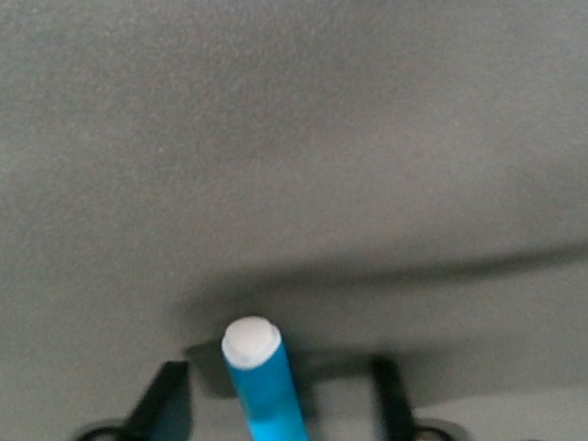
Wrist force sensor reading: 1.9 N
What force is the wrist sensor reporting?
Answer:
1.9 N
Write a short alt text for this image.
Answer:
A blue cylindrical object with a white end sits between black gripper fingers above a plain grey surface.
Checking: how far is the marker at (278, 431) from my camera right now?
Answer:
0.146 meters
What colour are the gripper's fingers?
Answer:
Black
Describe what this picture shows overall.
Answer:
The view is mostly a plain grey surface with soft dark shadows running across it. At the bottom, the black fingers of a gripper are on either side of a blue cylindrical object with a white end. The image is slightly blurry.
